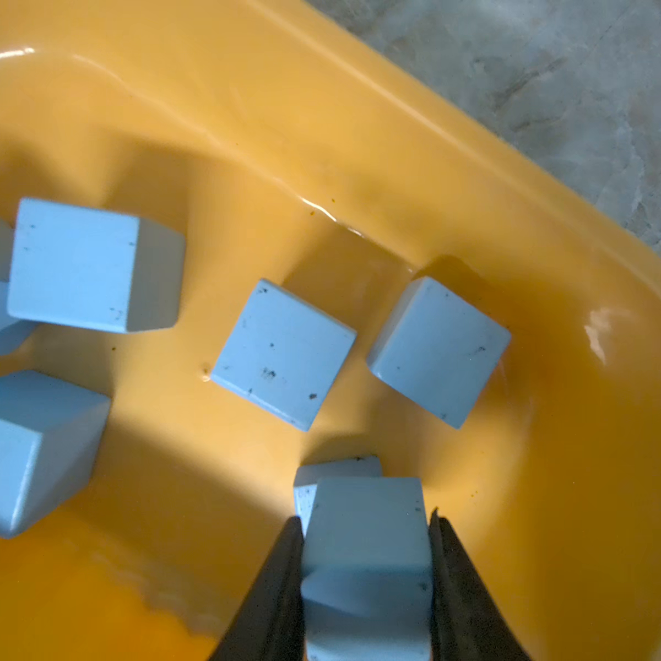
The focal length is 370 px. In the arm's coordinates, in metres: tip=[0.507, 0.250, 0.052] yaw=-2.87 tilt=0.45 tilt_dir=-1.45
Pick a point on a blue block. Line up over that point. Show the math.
Blue block: at (368, 548)
Going straight down, the gripper lands at: (364, 538)
Offset right in the picture ≈ 0.000 m
Offset up in the picture ≈ 0.006 m (measured in the arm's xy plane; from this camera angle, the point appears below the landing spot)
Picture right, in the arm's axes = (cos(yaw), sin(yaw)) = (cos(-2.87), sin(-2.87)) = (-0.963, -0.268)
Picture up, in the arm's axes = (-sin(yaw), cos(yaw)) = (0.268, -0.963)
Move = offset right × picture right + offset up × picture up = 0.000 × (-0.963, -0.268) + 0.006 × (0.268, -0.963) = (0.002, -0.006) m
Target = tip + move = (0.507, 0.250) + (0.002, -0.006) = (0.509, 0.244) m
Distance to move = √(0.002² + (-0.006)²) = 0.006 m
Lined up already (within 0.02 m)? 0.006 < 0.02, so yes
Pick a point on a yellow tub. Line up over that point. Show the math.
Yellow tub: at (624, 256)
Going straight down, the gripper lands at: (364, 538)
Offset right in the picture ≈ 0.048 m
Offset up in the picture ≈ 0.064 m
Picture right, in the arm's axes = (cos(yaw), sin(yaw)) = (cos(-2.87), sin(-2.87)) = (-0.963, -0.268)
Picture up, in the arm's axes = (-sin(yaw), cos(yaw)) = (0.268, -0.963)
Move = offset right × picture right + offset up × picture up = 0.048 × (-0.963, -0.268) + 0.064 × (0.268, -0.963) = (-0.029, -0.074) m
Target = tip + move = (0.507, 0.250) + (-0.029, -0.074) = (0.478, 0.176) m
Distance to move = √((-0.029)² + (-0.074)²) = 0.079 m
Lined up already (within 0.02 m)? 0.079 ≥ 0.02, so no
